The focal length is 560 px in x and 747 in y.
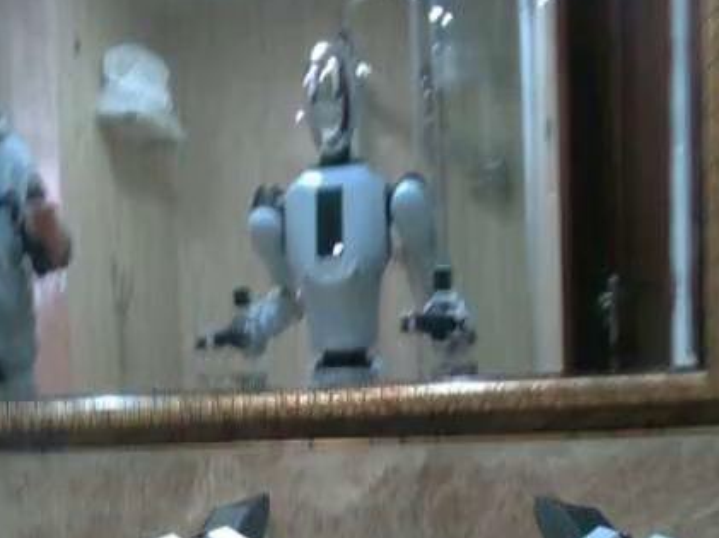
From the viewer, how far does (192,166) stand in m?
0.615

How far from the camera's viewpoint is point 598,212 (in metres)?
1.682

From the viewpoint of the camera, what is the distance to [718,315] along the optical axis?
583 mm

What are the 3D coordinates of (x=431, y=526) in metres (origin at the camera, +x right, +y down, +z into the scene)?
(0.084, 0.225, 0.630)

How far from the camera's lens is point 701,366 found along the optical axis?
593mm

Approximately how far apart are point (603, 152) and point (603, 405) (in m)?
1.234

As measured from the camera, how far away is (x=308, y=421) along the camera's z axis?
0.643 m

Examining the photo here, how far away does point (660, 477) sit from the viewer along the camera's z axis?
0.598 meters

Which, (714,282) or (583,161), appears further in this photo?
(583,161)

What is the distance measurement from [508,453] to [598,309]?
1.202 m

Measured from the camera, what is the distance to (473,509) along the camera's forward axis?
2.045 feet

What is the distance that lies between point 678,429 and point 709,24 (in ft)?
1.078

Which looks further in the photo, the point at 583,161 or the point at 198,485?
the point at 583,161

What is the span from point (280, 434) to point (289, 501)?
0.200ft

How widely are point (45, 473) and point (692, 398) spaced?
774 mm

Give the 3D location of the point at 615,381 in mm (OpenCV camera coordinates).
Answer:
(277, 92, 588)

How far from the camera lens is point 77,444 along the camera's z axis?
2.271 ft

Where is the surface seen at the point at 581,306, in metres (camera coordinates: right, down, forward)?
(0.687, 0.089, 1.699)

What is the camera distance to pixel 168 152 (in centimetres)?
61.8

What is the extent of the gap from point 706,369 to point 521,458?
21.0cm

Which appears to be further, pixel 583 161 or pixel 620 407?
pixel 583 161
